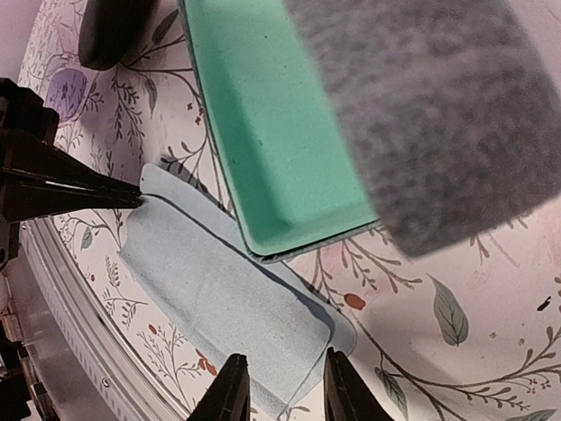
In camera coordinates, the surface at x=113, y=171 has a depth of 188 mm.
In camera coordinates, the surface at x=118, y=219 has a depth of 186 mm.
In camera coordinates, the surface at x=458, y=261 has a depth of 88 mm.
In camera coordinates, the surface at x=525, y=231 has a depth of 75 mm.
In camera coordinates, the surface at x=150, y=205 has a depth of 162 mm.
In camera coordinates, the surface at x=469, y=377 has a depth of 85 mm.
